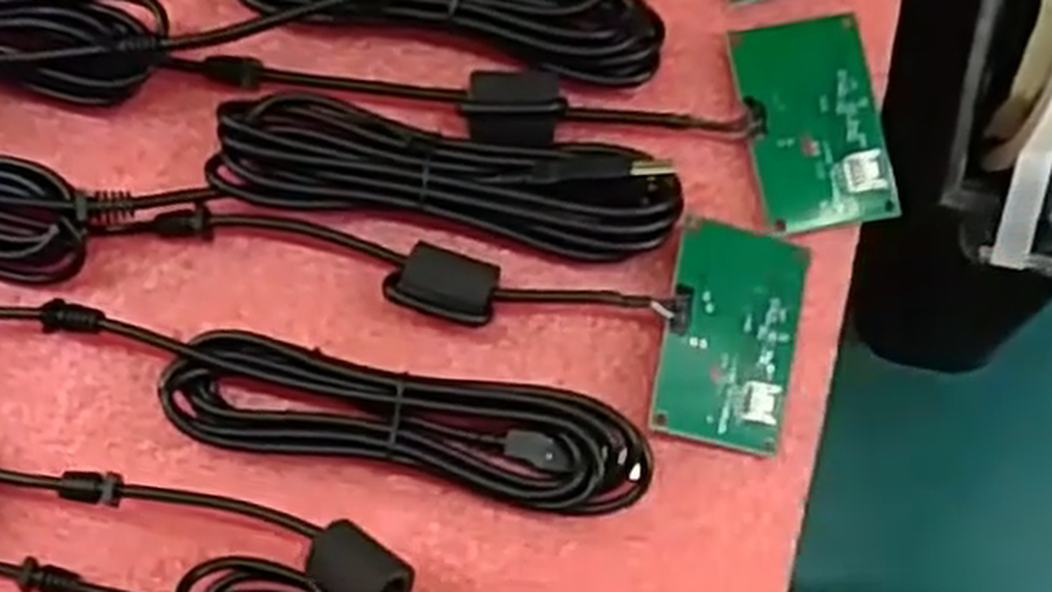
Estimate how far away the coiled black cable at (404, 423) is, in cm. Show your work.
Edges: (162, 374), (652, 470)
Actual span ~ 15.9 cm
Span in the image = sqrt((652 - 162)**2 + (470 - 374)**2) = 499 px
Focal length ~ 1140 px
Distance from the camera = focal length * actual span / span in the image = 1140 * 15.9 / 499 = 36.3 cm
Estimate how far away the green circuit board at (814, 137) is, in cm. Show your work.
Edges: (789, 22), (836, 227)
Actual span ~ 6.9 cm
Span in the image = sqrt((836 - 789)**2 + (227 - 22)**2) = 210 px
Distance from the camera = focal length * actual span / span in the image = 1140 * 6.9 / 210 = 37.5 cm
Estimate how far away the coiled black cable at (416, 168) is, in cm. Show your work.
Edges: (218, 138), (681, 216)
Actual span ~ 15.3 cm
Span in the image = sqrt((681 - 218)**2 + (216 - 138)**2) = 470 px
Distance from the camera = focal length * actual span / span in the image = 1140 * 15.3 / 470 = 37.1 cm
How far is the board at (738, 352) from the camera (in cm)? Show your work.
Edges: (746, 229), (707, 444)
Actual span ~ 7.0 cm
Span in the image = sqrt((746 - 707)**2 + (444 - 229)**2) = 219 px
Distance from the camera = focal length * actual span / span in the image = 1140 * 7.0 / 219 = 36.4 cm
